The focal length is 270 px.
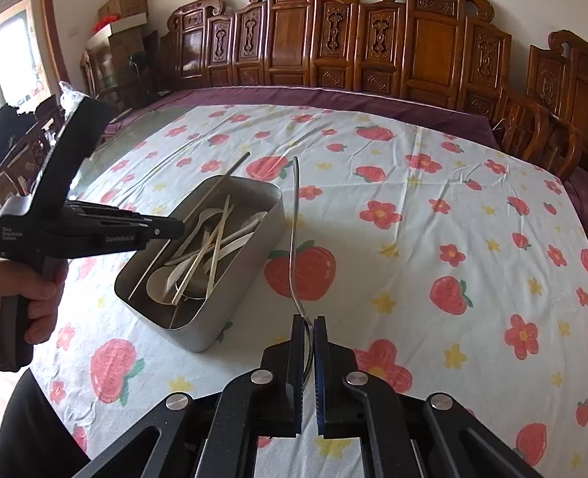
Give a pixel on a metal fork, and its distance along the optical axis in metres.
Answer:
(294, 230), 0.341 metres

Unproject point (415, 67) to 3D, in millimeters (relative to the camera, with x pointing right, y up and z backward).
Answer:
(519, 771, -932)

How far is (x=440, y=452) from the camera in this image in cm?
4.3

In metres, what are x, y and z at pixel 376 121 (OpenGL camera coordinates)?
(0.190, 0.277, -0.571)

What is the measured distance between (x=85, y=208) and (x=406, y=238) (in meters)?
0.346

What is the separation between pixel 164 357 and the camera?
238mm

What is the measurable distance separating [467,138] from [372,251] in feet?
2.485

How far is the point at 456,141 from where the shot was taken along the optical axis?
1.664 feet

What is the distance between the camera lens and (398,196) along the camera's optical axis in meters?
0.377

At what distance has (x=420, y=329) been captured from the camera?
0.776ft

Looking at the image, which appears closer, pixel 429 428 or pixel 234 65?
pixel 429 428

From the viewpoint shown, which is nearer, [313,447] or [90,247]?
[90,247]

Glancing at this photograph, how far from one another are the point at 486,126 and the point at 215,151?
1.003 meters

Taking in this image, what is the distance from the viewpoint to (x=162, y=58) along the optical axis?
1.478m

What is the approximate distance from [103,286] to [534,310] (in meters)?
0.568

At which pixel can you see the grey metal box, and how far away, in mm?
[224,291], 243 mm

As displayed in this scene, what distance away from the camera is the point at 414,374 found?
206 mm

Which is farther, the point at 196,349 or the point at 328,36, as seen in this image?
the point at 328,36

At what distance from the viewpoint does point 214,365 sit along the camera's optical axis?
0.759ft
